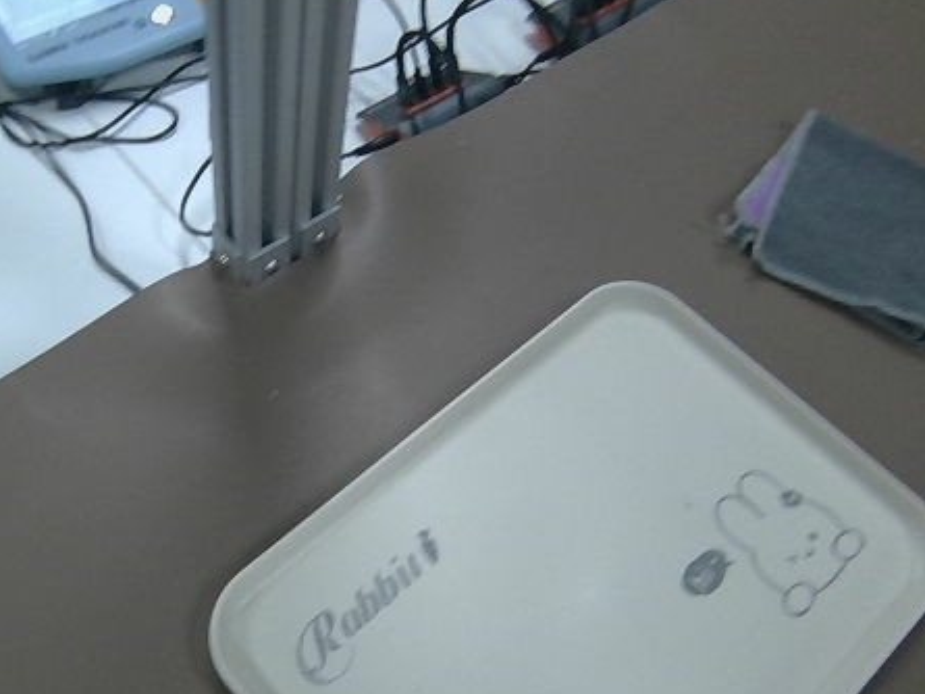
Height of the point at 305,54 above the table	162 millimeters
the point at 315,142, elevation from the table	101 millimeters
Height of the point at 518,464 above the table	0 millimeters
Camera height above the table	440 millimeters
